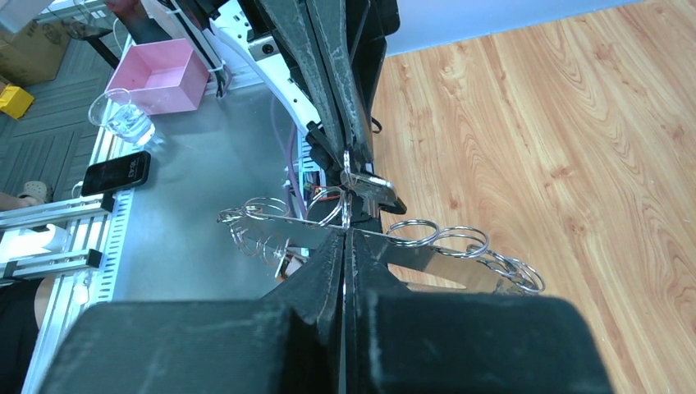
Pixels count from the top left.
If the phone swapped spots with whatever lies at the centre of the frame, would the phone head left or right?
Right.

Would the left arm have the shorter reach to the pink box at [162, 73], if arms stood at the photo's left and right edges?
Yes.

